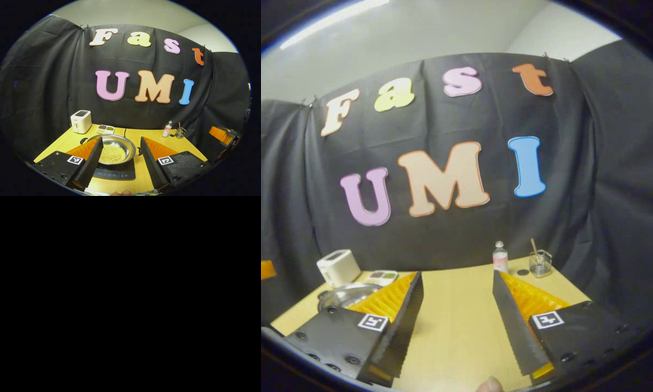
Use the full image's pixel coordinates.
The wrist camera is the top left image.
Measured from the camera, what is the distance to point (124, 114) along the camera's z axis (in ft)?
2.55

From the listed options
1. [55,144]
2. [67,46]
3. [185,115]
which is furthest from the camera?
[185,115]

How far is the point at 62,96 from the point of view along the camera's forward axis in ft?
2.06

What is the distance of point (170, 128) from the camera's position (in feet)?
2.16

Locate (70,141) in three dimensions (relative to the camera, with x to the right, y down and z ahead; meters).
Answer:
(-0.418, 0.349, 0.435)

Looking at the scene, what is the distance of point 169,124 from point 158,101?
0.26 m

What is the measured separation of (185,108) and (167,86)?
1.111 ft

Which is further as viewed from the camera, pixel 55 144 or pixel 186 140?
pixel 186 140

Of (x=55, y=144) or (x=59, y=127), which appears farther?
(x=59, y=127)

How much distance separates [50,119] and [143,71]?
3.104 ft

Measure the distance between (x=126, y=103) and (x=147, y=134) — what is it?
14.84 inches

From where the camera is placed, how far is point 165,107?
2.533ft

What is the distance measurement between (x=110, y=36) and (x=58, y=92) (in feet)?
2.54

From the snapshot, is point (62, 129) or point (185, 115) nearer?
point (62, 129)

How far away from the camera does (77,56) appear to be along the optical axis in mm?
657

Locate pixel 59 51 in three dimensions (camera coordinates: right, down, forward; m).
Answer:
(-0.633, -0.502, 0.479)

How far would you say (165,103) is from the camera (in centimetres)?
76.3

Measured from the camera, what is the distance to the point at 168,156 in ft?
0.21

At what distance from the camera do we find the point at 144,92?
73.8 cm

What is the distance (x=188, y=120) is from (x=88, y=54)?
1.29 m

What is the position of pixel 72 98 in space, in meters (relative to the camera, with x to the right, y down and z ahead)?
(-0.561, -0.005, 0.719)

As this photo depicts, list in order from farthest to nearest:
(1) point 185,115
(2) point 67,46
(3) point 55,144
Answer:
(1) point 185,115
(2) point 67,46
(3) point 55,144

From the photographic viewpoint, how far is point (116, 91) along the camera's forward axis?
736 millimetres
